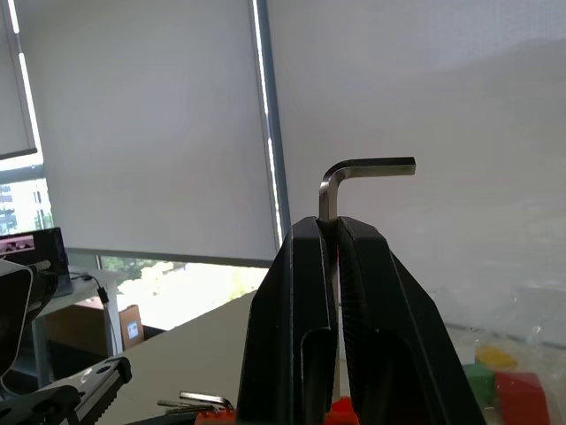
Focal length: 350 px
Does the spot at pixel (245, 127) or the spot at pixel (319, 295) sit farther from the camera?
A) the spot at pixel (245, 127) B) the spot at pixel (319, 295)
Answer: A)
Judge whether the spot at pixel (386, 282) lies more than 40 mm away from the camera.
A) Yes B) No
Answer: A)
What distance separates the spot at pixel (447, 50) from the camera?
A) 579 mm B) 1238 mm
Answer: A)
How far do you reckon the spot at pixel (319, 295) is from the spot at pixel (447, 50)?
A) 652 mm B) 1296 mm C) 919 mm
Answer: A)
which one closer to camera, the spot at pixel (519, 367) or the spot at pixel (245, 189)?
A) the spot at pixel (519, 367) B) the spot at pixel (245, 189)
Answer: A)
Find the depth of the spot at pixel (422, 313).
A) 64 mm B) 106 mm
Answer: A)
